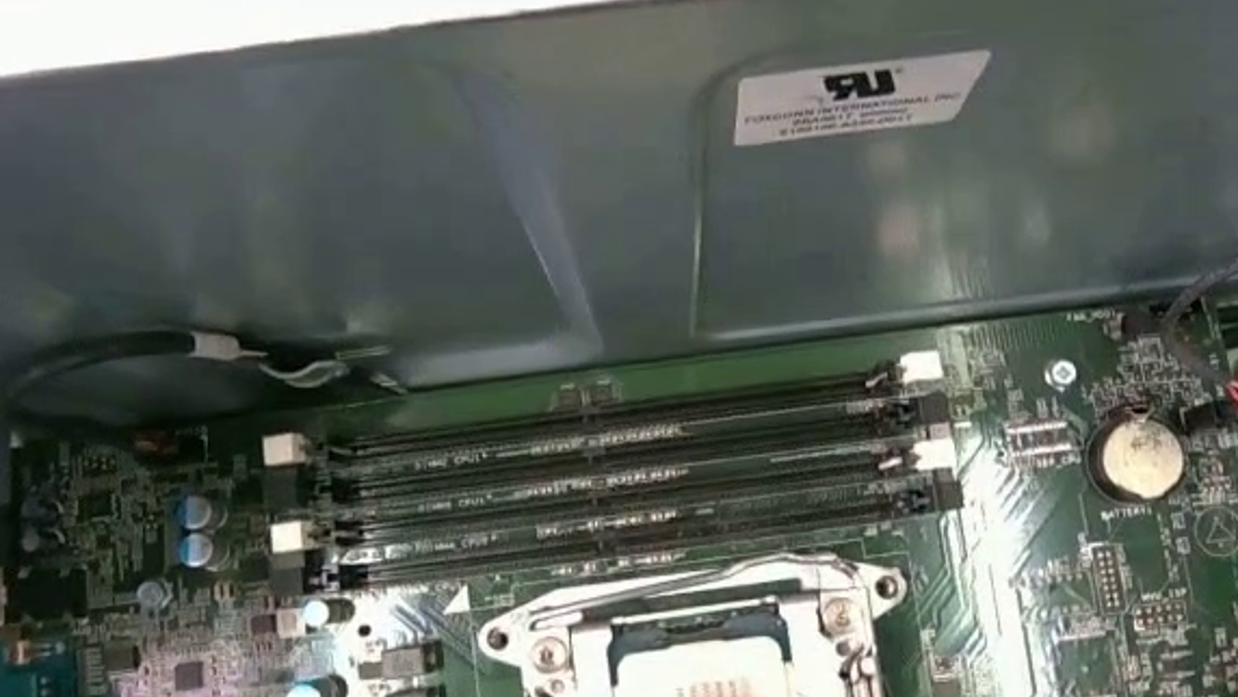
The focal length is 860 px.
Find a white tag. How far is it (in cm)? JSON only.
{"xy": [905, 91], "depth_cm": 10.6}
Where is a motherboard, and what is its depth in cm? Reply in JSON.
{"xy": [416, 648], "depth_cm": 20.0}
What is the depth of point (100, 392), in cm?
17.5
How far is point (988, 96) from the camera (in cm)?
11.0
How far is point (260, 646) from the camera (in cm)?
20.5
